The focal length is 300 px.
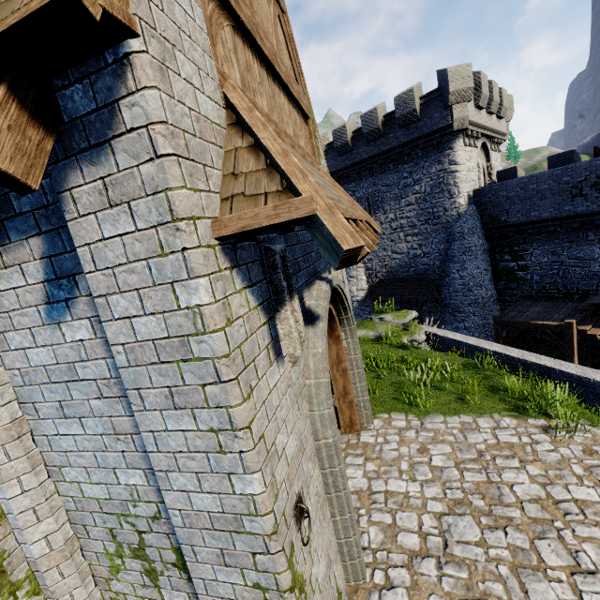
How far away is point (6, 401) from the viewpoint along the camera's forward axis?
9.78 ft

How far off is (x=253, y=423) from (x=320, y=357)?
1.62 meters

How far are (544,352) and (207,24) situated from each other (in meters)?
21.6

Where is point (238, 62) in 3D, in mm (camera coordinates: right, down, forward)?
(-671, -2596, 3277)

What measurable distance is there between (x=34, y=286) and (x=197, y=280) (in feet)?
5.87

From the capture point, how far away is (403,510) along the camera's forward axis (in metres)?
4.96

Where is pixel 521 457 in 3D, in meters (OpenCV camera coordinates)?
(4.06, 2.88, 5.50)

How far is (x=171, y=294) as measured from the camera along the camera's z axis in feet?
6.62

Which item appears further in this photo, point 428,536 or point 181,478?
point 428,536

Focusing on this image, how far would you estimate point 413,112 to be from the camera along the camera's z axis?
1830cm

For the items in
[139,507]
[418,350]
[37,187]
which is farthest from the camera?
[418,350]

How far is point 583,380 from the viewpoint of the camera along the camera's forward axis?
7.51 metres

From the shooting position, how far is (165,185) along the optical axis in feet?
6.02

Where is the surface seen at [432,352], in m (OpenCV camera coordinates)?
(4.68, 1.87, 10.58)

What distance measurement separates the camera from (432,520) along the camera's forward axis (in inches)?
185

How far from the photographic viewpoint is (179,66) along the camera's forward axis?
201cm

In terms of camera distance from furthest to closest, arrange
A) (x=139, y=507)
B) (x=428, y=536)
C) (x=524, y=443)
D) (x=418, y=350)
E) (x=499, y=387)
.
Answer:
(x=418, y=350)
(x=499, y=387)
(x=524, y=443)
(x=428, y=536)
(x=139, y=507)

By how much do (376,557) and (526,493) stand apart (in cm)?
264

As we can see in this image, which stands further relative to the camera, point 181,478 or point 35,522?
point 35,522

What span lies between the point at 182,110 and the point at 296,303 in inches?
81.4

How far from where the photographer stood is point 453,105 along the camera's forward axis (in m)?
17.1

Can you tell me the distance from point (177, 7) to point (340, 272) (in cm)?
525

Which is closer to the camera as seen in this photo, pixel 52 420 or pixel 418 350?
pixel 52 420
